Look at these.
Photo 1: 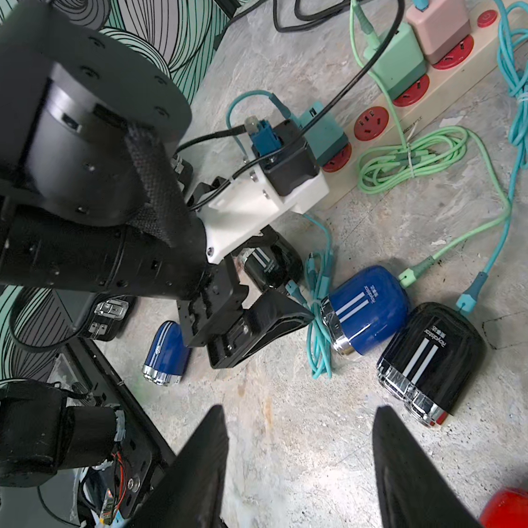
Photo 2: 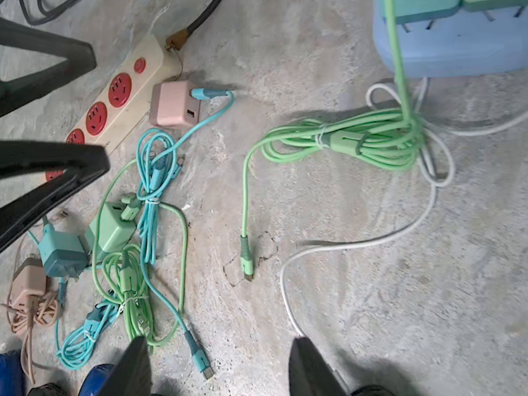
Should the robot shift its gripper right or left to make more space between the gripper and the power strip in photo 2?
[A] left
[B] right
[B] right
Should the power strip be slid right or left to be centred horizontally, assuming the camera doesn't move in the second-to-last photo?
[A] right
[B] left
[B] left
